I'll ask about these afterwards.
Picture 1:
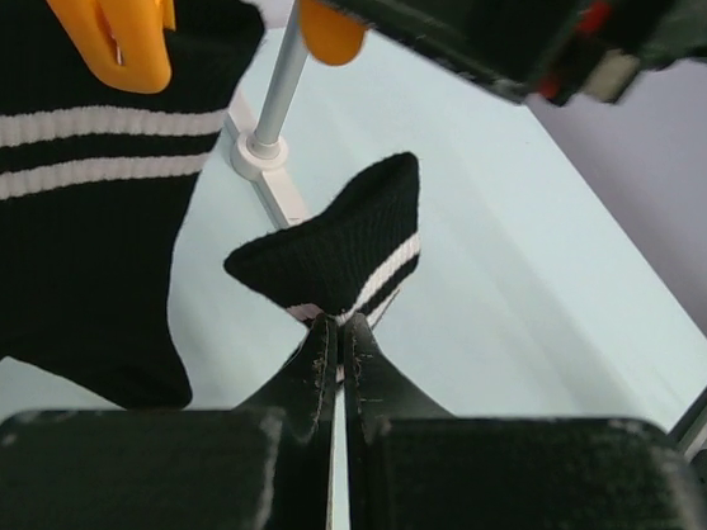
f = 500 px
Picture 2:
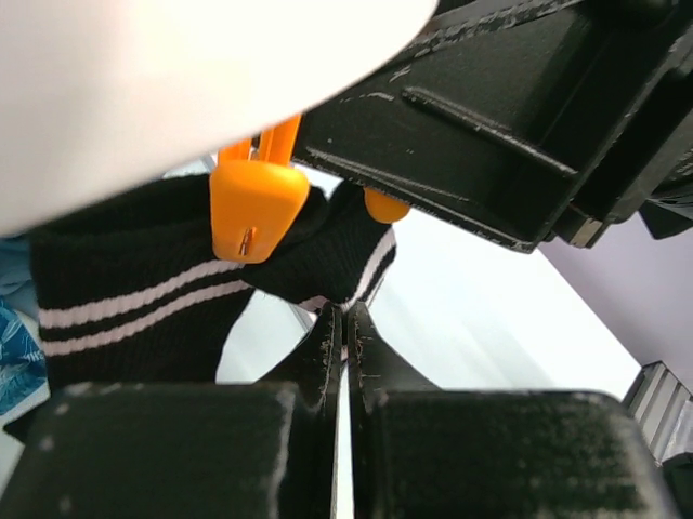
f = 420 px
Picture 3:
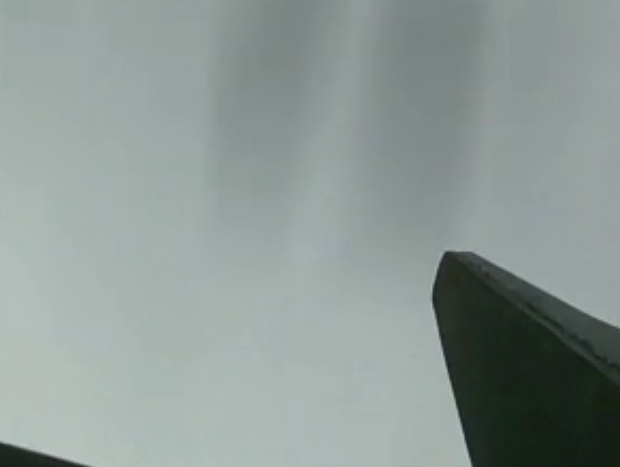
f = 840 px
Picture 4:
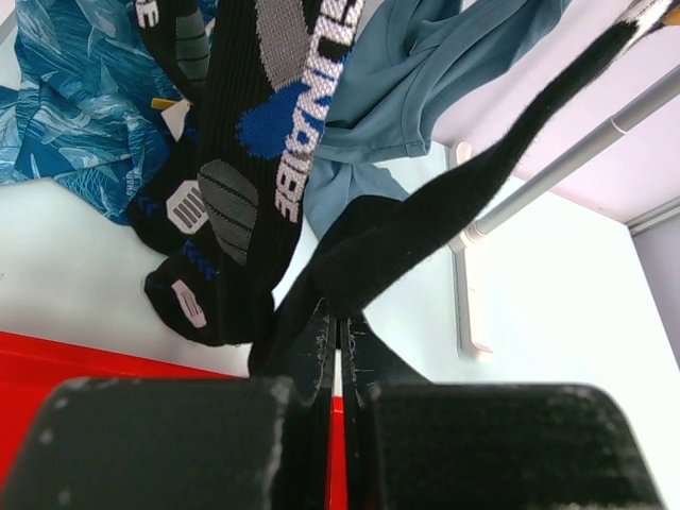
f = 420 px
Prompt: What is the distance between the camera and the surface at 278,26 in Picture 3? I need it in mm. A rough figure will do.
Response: approximately 273 mm

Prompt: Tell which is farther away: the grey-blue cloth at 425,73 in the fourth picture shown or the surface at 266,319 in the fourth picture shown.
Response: the grey-blue cloth at 425,73 in the fourth picture shown

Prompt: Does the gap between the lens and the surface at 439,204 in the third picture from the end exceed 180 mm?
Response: no

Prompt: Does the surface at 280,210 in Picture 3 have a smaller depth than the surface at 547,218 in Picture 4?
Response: yes

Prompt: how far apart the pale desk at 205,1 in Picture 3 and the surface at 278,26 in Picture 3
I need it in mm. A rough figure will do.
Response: approximately 26 mm

